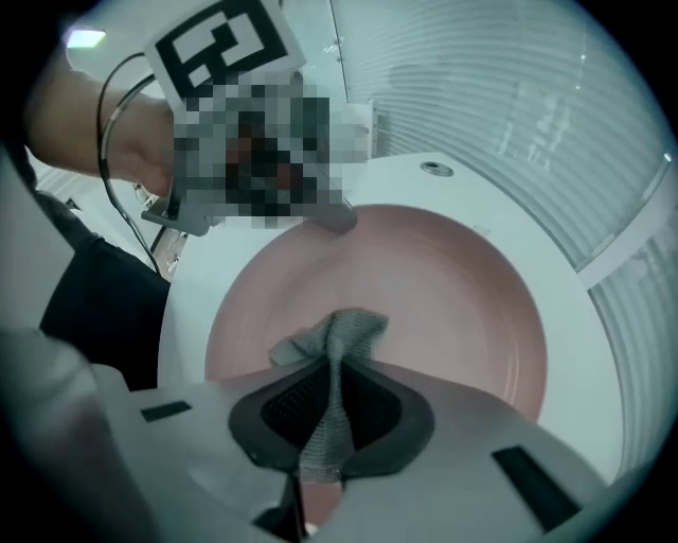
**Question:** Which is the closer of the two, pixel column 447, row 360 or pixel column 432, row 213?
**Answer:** Pixel column 447, row 360.

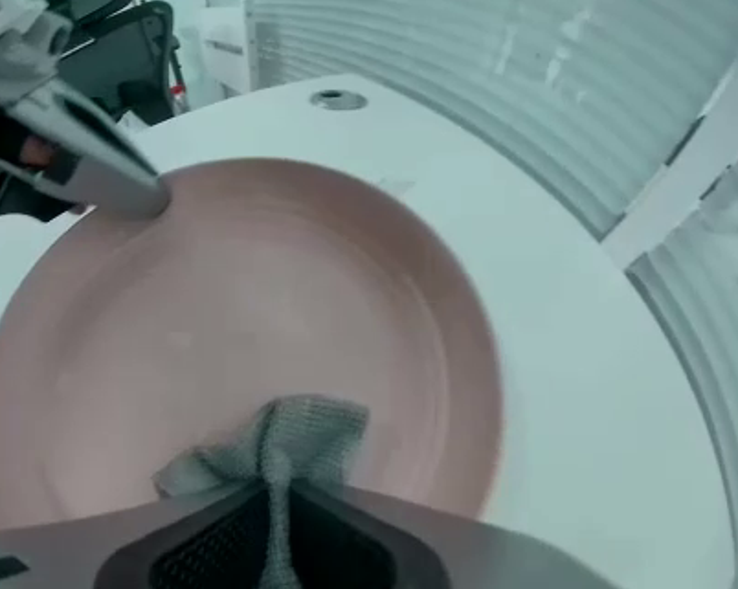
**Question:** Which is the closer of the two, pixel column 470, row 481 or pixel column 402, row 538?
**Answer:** Pixel column 402, row 538.

